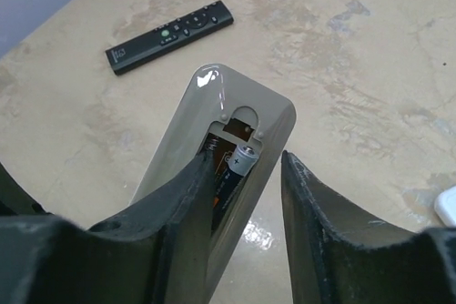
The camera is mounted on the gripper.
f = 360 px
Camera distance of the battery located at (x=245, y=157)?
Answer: 0.153 metres, roughly.
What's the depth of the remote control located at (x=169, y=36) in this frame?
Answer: That's 0.410 metres.
